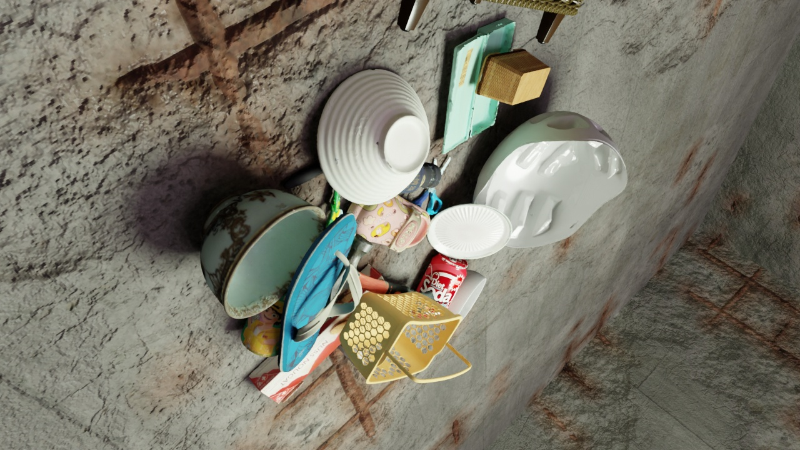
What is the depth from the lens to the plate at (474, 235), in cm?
106.6
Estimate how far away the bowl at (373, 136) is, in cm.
72.9
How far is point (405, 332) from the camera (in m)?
0.853
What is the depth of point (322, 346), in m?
0.956
